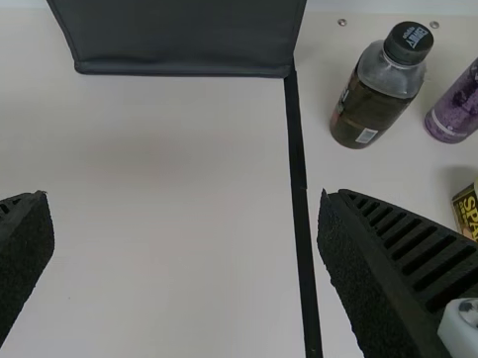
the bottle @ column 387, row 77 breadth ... 6.5 cm
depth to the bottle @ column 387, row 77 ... 38.2 cm
